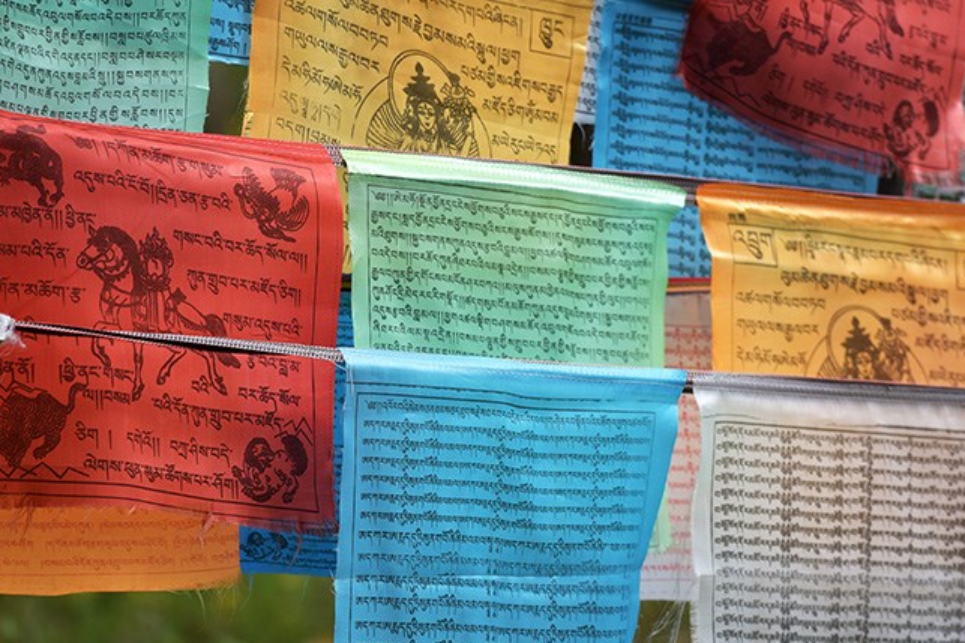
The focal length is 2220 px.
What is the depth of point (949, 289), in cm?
144.8
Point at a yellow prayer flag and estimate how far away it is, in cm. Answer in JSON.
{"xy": [865, 295], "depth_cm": 142.4}
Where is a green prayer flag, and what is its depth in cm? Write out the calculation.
Pixel: (506, 259)
Edges: (353, 241), (665, 280)
Size in the image = √((665 - 353)² + (280 - 241)²) = 314 px
Actual size ≈ 18.9 cm
Distance = focal length · actual size / size in the image = 2220 · 18.9 / 314 = 133.6 cm
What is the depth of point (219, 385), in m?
1.25
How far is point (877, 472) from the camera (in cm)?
141.0
